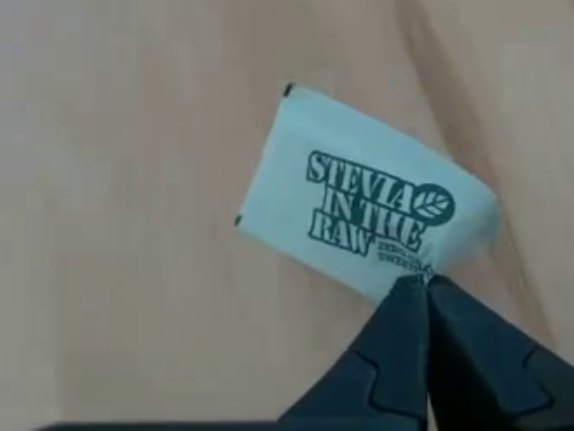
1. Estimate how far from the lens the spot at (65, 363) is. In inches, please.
It's about 6.1 inches away.
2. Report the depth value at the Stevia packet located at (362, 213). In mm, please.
About 106 millimeters from the camera.
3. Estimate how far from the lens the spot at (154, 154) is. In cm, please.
Roughly 17.2 centimeters.
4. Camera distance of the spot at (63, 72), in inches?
Looks like 7.7 inches.
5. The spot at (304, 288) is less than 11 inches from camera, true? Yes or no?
Yes
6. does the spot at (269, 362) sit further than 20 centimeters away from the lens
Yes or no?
No
